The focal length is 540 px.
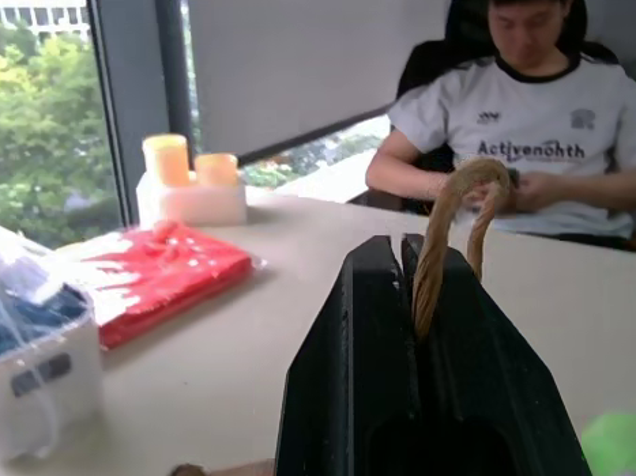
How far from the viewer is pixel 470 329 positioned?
67 millimetres

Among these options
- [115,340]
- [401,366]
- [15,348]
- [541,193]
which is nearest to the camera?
[401,366]

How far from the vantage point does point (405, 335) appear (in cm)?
6.6

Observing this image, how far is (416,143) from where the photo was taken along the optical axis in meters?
1.186

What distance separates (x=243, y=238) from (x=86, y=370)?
0.356 meters

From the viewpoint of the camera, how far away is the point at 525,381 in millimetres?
62

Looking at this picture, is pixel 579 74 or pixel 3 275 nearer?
pixel 3 275

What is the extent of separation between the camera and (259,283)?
62.4 cm

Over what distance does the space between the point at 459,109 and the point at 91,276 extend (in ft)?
2.642

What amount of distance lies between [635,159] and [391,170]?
48.2cm

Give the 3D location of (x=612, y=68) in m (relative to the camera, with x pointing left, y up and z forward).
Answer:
(-0.583, 0.337, 1.014)

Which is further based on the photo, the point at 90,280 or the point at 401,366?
the point at 90,280

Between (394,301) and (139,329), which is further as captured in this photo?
(139,329)

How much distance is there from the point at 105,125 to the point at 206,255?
2.188ft

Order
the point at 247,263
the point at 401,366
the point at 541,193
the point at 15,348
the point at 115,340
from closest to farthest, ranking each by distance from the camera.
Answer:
the point at 401,366 < the point at 15,348 < the point at 115,340 < the point at 247,263 < the point at 541,193

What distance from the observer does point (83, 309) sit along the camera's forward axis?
42.9 centimetres

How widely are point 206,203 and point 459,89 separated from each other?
642 millimetres

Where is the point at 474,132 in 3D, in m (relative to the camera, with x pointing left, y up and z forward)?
(-0.320, 0.216, 1.071)

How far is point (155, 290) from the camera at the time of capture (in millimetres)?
549

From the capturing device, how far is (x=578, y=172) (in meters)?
1.001

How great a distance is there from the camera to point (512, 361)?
6.4cm

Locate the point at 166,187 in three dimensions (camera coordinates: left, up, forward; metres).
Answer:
(0.205, 0.070, 0.737)
